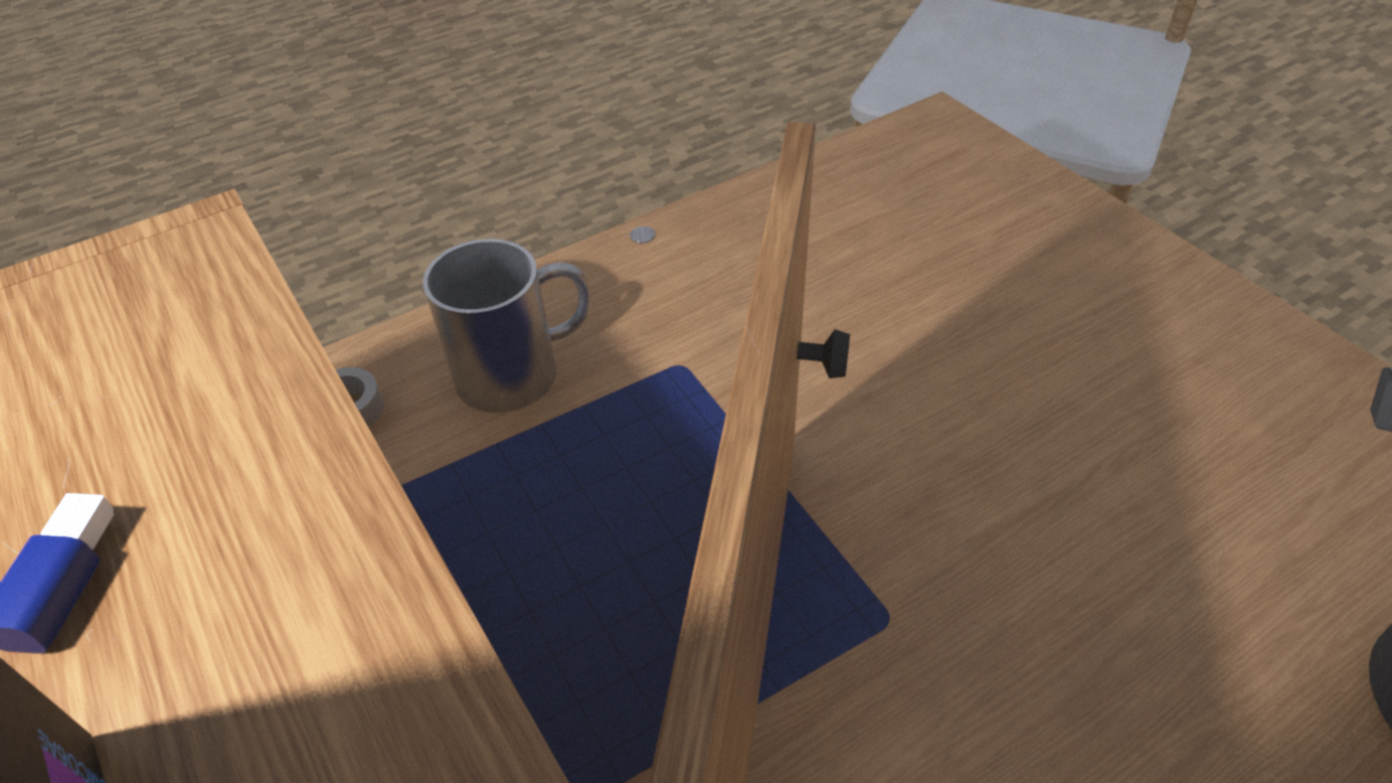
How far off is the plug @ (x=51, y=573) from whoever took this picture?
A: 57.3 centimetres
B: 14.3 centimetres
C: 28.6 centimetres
C

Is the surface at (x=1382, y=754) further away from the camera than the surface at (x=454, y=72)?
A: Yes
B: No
B

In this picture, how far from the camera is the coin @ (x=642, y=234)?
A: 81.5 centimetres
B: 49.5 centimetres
A

